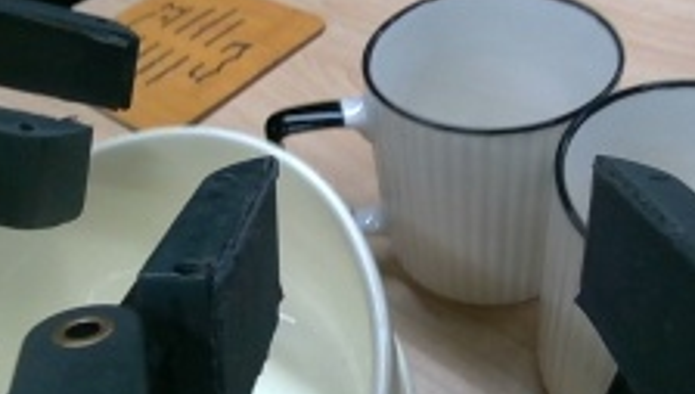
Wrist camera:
Between the spot at pixel (69, 147) and the spot at pixel (615, 51), the object deeper in the scene is the spot at pixel (615, 51).
The 3D distance between the spot at pixel (131, 35) and the spot at pixel (615, 51) comes to 6.0 inches.
From where the picture was taken, the spot at pixel (48, 299) is about 7.1 inches away.
Comparing the spot at pixel (131, 35) and the spot at pixel (4, 153), the more distant object is the spot at pixel (131, 35).
The spot at pixel (646, 141) appears at a camera distance of 8.1 inches.
In camera coordinates, the spot at pixel (693, 147) has a depth of 8.1 inches.
